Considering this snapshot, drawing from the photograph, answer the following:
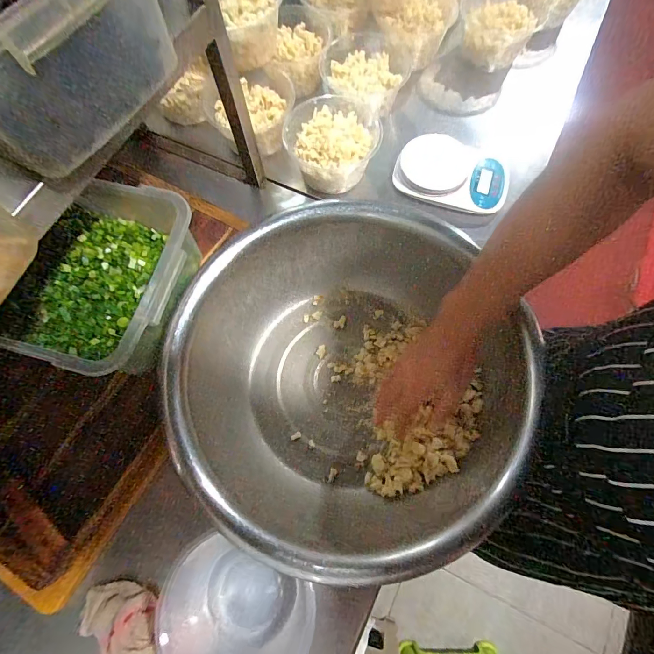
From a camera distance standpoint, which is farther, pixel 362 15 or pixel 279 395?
pixel 362 15

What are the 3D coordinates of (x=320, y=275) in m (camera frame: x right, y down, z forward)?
(-0.010, -0.084, 0.607)

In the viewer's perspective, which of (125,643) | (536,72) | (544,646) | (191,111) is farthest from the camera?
(544,646)

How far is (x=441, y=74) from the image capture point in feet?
2.73

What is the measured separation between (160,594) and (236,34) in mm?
858

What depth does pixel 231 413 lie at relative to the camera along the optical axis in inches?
21.61

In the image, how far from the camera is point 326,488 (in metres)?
0.52

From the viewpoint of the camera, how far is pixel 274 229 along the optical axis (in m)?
0.52

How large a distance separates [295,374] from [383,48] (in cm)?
69.3

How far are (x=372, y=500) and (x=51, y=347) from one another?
0.48m

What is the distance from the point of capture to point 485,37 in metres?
0.75

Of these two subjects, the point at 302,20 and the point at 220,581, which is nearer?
the point at 220,581

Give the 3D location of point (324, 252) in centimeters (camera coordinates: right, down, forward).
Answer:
(-0.4, -11.6, 57.9)

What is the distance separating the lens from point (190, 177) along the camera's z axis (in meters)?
0.73

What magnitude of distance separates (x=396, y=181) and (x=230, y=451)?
54.2 cm

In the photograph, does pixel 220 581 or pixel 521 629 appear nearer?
pixel 220 581

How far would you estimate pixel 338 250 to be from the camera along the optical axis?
576 millimetres

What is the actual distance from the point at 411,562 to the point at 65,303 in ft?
1.80

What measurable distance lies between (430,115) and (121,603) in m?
0.99

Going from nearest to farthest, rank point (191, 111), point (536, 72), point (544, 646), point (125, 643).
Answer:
point (125, 643) → point (191, 111) → point (536, 72) → point (544, 646)

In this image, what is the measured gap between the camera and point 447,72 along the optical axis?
834mm

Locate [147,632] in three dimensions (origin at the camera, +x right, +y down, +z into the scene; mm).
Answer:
(-222, 379, 457)

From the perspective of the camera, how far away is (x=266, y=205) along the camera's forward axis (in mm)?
761
